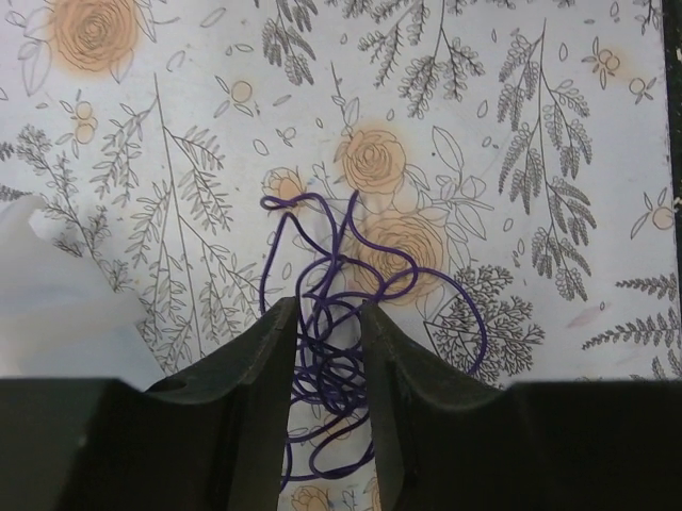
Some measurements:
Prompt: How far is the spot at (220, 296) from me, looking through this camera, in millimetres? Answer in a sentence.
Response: I'd estimate 186 mm.

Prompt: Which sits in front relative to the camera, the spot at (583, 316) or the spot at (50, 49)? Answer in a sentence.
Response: It looks like the spot at (583, 316) is nearer.

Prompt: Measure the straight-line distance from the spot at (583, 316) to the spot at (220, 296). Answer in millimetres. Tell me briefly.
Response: Approximately 152 mm.

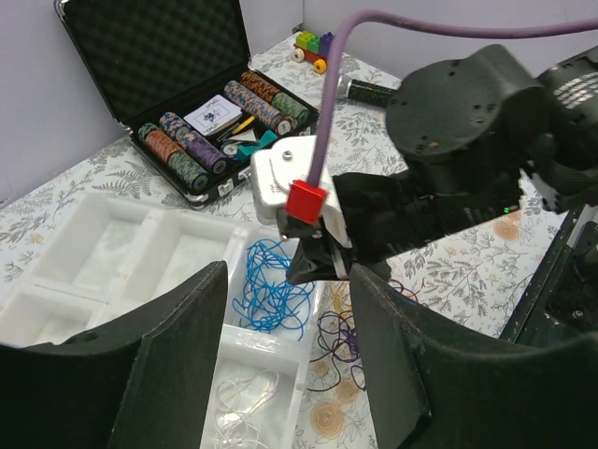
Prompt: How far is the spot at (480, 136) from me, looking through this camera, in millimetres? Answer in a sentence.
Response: I'd estimate 173 mm.

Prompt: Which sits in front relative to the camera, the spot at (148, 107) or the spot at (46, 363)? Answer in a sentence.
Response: It looks like the spot at (46, 363) is nearer.

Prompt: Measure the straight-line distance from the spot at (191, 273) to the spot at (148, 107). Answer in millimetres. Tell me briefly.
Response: Approximately 334 mm.

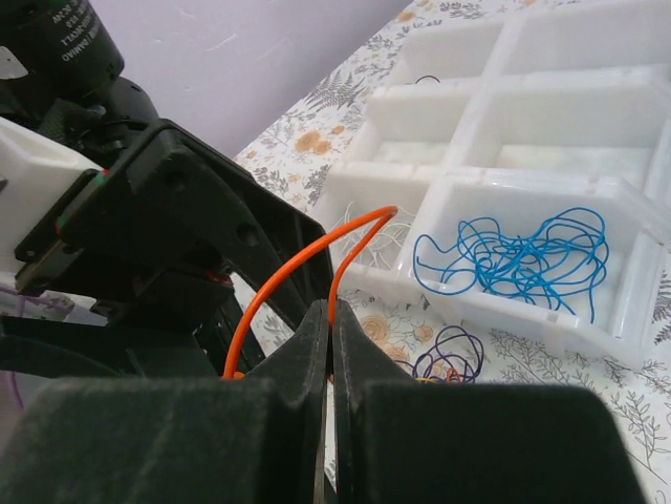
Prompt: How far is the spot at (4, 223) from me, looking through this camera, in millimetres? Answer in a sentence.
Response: I'd estimate 146 mm.

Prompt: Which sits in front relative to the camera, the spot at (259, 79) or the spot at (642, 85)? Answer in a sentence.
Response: It looks like the spot at (642, 85) is nearer.

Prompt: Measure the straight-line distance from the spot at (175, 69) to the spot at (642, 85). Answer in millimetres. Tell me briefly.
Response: Approximately 635 mm.

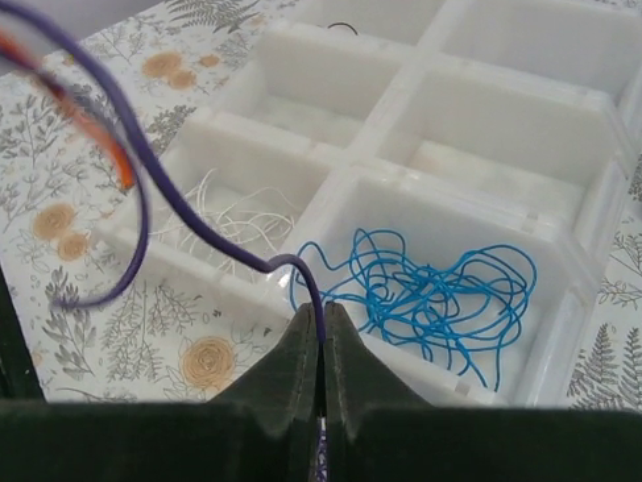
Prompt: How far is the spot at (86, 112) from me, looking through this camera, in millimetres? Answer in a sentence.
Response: I'd estimate 541 mm.

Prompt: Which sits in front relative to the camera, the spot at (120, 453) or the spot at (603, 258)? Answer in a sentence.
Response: It looks like the spot at (120, 453) is nearer.

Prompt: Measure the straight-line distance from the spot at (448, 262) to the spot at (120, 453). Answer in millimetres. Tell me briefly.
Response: Approximately 354 mm.

